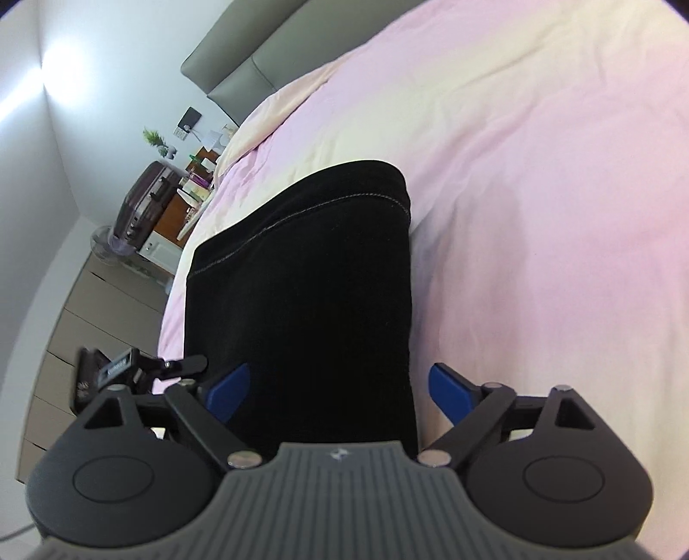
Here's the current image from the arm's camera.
Prompt: Which object, the bedside cabinet at pixel x=172, y=224 or the pants at pixel x=302, y=280, has more distance to the camera?
A) the pants
B) the bedside cabinet
Response: B

Prompt: How much distance separates the camera from pixel x=398, y=239?
A) 0.15 m
B) 0.33 m
C) 0.23 m
Response: C

Prompt: Quick one: depth of pixel x=144, y=148?
A) 3.51 m
B) 1.72 m
C) 7.15 m
Response: B

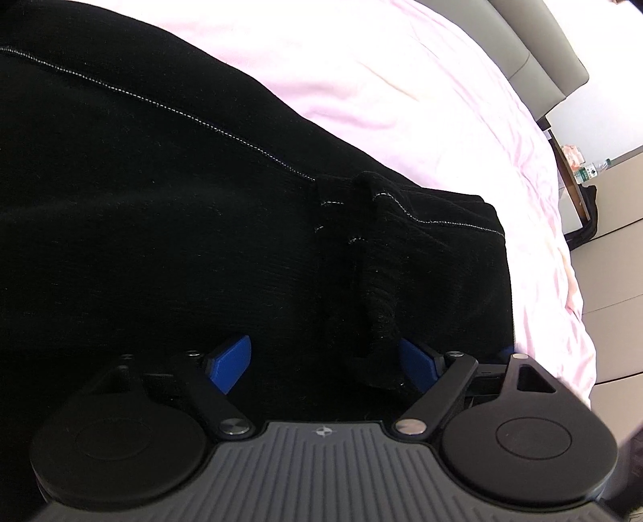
Prompt: Which object, pixel x=559, y=136 or the pink bed cover at pixel x=402, y=80, has more distance to the camera?
A) pixel x=559, y=136
B) the pink bed cover at pixel x=402, y=80
Response: A

Prompt: How much distance separates the camera from pixel x=460, y=127?
A) 0.46 m
B) 0.70 m
C) 0.30 m
Response: A

Prompt: Quick one: depth of pixel x=514, y=102?
A) 0.99 m
B) 0.65 m
Response: B

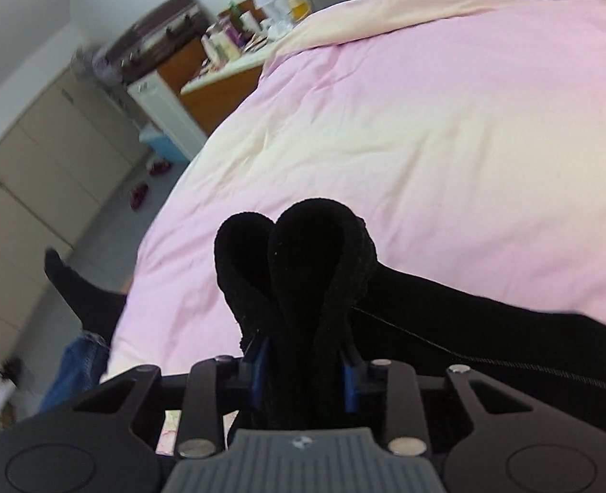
Prompt: Which object, pixel x=91, y=208 or the pink bed at pixel x=475, y=129, has more distance to the camera?
A) pixel x=91, y=208
B) the pink bed at pixel x=475, y=129
Response: A

Prompt: How much distance separates the camera from pixel x=136, y=131?
A) 9.28 m
B) 2.90 m
C) 6.30 m
D) 4.28 m
Response: B

Prompt: Quick one: depth of pixel x=452, y=268?
A) 0.05 m
B) 0.10 m
C) 0.32 m
D) 0.18 m
Response: C

